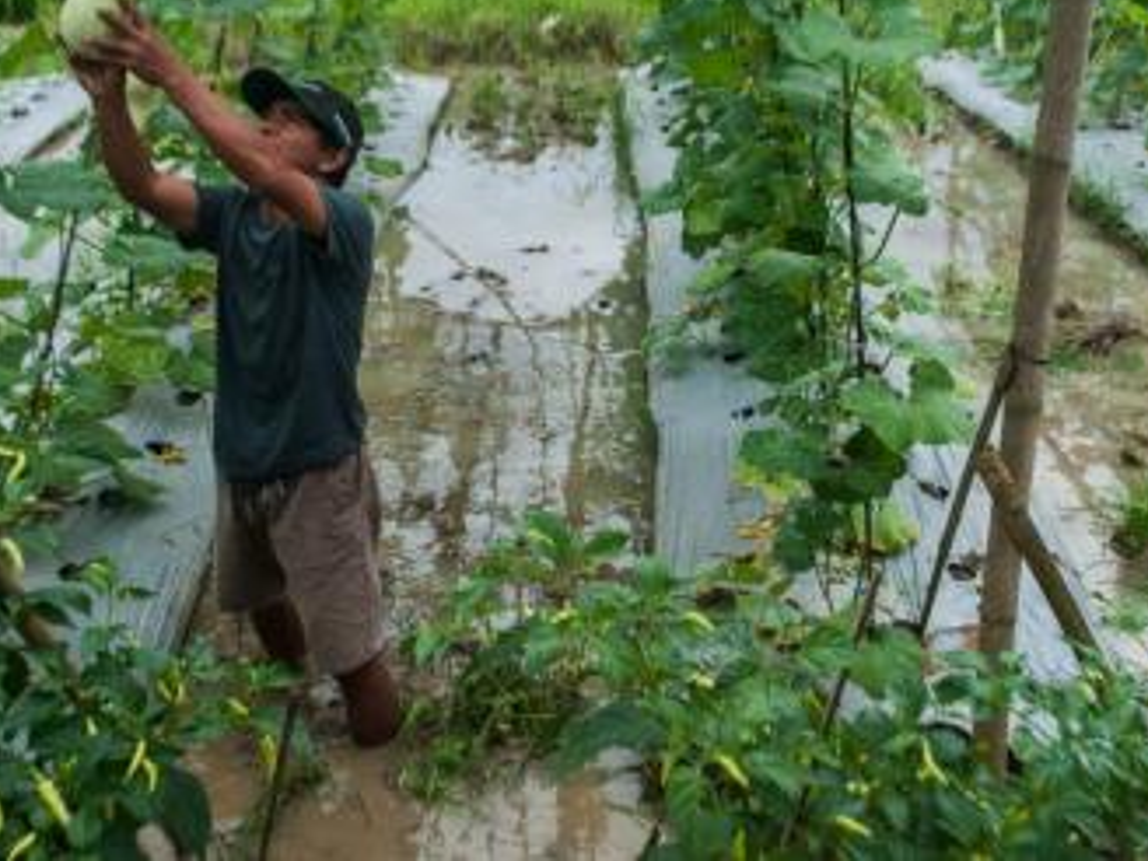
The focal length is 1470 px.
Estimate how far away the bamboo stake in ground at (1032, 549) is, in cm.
206.8
